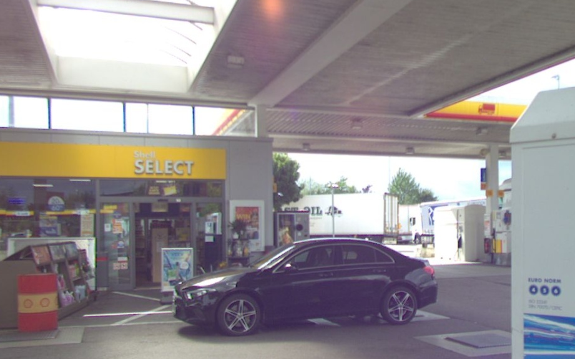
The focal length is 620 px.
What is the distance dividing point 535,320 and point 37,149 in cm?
1225

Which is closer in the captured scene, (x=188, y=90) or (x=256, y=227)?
(x=188, y=90)

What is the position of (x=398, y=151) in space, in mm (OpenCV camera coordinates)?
(5194, -1245, 28674)

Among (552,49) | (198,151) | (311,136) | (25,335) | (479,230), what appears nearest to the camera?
(552,49)

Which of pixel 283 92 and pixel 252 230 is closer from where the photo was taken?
pixel 283 92

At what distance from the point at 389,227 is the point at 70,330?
3526cm

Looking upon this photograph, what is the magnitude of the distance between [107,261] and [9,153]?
11.2ft

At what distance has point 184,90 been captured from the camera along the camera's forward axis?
54.3 feet

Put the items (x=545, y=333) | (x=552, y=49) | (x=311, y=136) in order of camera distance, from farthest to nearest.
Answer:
(x=311, y=136) → (x=545, y=333) → (x=552, y=49)

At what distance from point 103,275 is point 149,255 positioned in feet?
12.4

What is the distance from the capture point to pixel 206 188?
67.2 ft

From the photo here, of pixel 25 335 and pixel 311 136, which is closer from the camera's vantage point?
pixel 25 335

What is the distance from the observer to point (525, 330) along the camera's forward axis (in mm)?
9142

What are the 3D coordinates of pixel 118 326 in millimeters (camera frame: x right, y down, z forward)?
(-2850, 2459, 10852)

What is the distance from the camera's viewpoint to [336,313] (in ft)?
32.4

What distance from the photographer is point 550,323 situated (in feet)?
32.4

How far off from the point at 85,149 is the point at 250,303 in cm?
847

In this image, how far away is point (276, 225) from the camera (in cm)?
1746

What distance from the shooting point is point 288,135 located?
2306cm

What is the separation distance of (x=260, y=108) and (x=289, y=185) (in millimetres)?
25933

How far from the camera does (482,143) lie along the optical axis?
25.2 m

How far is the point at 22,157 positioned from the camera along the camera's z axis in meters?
16.0

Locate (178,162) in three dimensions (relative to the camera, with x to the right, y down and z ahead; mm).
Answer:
(-2831, -412, 16869)
